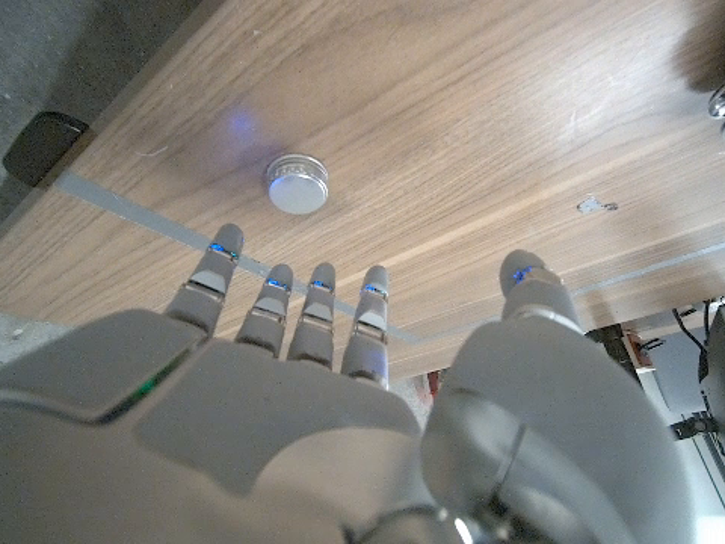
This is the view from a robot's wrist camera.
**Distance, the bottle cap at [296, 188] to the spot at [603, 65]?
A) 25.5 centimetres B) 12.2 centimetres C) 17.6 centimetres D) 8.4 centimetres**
C

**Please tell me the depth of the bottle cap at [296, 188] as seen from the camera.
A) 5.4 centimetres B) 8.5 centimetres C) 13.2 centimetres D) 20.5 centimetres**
D

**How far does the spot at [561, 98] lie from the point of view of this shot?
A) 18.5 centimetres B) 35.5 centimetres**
A

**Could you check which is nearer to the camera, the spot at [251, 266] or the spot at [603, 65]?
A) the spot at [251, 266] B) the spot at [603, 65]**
B

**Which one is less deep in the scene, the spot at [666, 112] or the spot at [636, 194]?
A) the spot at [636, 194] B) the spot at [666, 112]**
B

